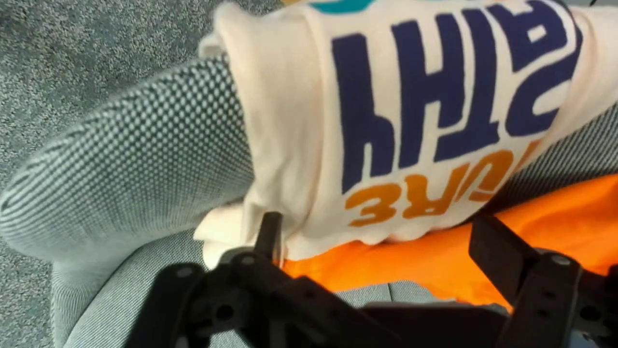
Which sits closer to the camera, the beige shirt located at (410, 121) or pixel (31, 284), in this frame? the beige shirt located at (410, 121)
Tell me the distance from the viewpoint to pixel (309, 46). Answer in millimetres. 100 millimetres
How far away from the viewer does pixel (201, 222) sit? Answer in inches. 6.9 inches
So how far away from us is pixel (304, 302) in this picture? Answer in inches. 3.4 inches
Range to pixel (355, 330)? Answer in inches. 3.0 inches
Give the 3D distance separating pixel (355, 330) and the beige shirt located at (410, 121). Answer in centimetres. 7.0 centimetres
